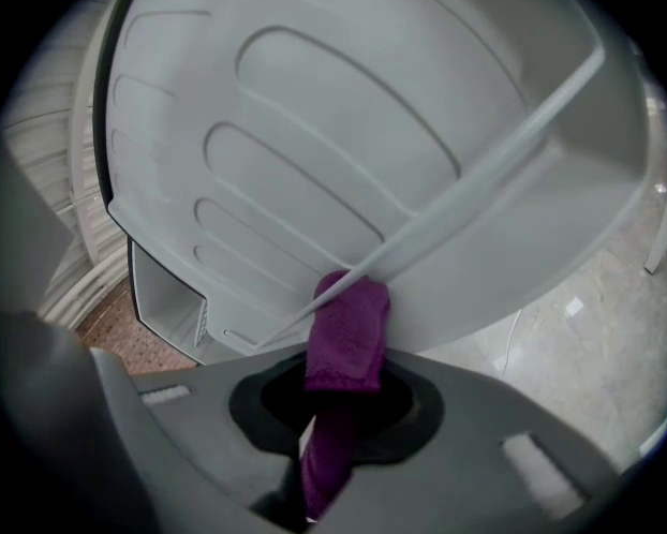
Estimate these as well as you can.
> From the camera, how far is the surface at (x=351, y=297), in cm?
9.8
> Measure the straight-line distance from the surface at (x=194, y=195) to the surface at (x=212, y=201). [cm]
1.7
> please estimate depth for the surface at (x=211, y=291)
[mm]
157
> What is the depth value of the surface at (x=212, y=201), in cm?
9.4
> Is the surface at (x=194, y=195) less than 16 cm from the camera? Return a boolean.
True
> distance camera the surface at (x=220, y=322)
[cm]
15.7
